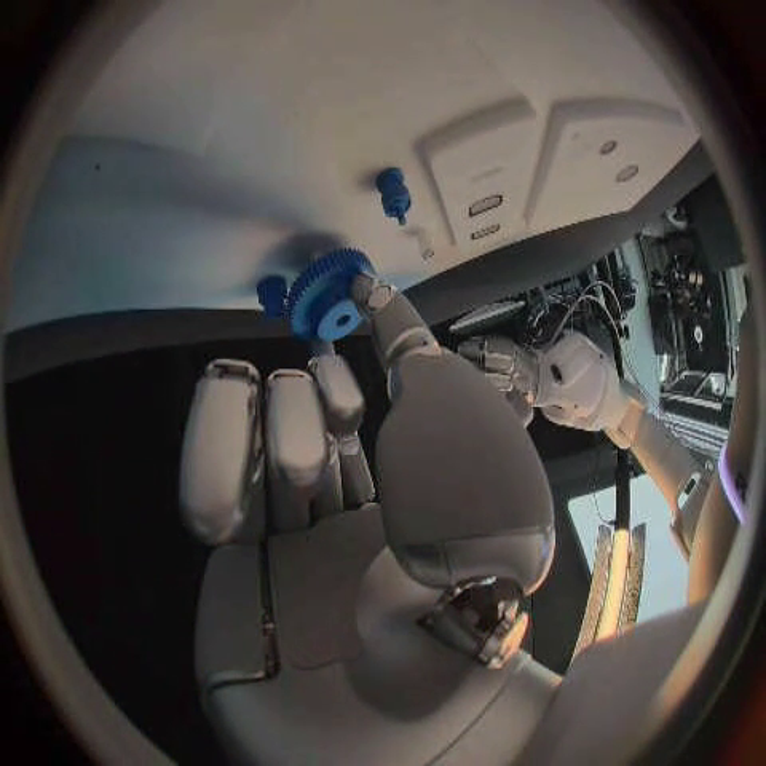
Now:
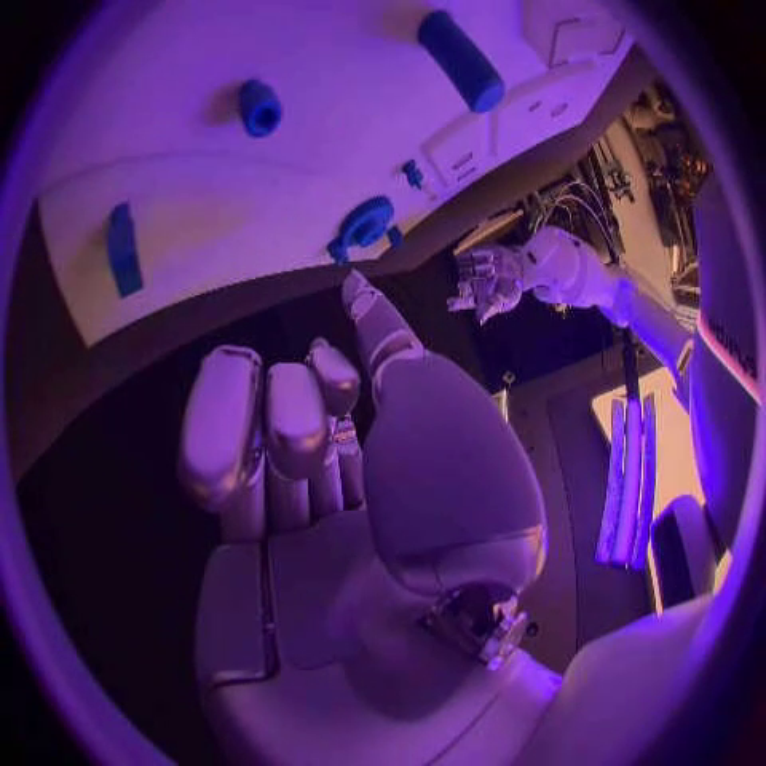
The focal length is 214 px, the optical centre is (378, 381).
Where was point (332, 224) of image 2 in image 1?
[251, 255]
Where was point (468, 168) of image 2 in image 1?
[489, 223]
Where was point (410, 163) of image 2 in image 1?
[393, 173]
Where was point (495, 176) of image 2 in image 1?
[517, 252]
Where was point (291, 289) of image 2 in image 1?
[225, 330]
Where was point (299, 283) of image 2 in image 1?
[235, 325]
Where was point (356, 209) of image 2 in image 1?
[290, 239]
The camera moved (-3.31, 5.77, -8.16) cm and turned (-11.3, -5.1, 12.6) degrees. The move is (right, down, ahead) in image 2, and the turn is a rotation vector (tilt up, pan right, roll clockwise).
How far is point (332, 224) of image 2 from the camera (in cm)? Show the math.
In image 1: (251, 255)
Lens distortion: too large to triangulate
Depth ≈ 17.7 cm
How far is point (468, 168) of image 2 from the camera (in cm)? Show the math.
In image 1: (489, 223)
Lens distortion: too large to triangulate
Depth ≈ 18.1 cm
